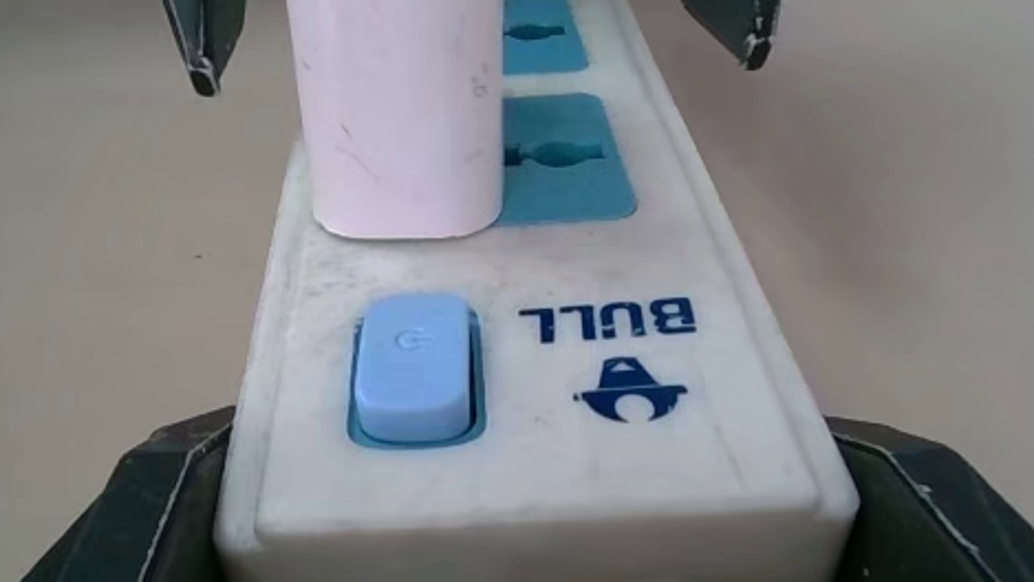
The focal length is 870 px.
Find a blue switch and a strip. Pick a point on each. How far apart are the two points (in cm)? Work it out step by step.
Blue switch: pixel (411, 367), depth ≈ 8.0 cm
Strip: pixel (523, 417), depth ≈ 7.9 cm
Gap across the image ≈ 1.1 cm
Depth gap = 8.0 − 7.9 = 0.1 cm
Total distance = √(gap across the image² + depth gap²) = √(1.1² + 0.1²) = 1.1 cm
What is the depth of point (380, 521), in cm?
7.1
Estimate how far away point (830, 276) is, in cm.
15.1
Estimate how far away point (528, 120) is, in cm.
11.8
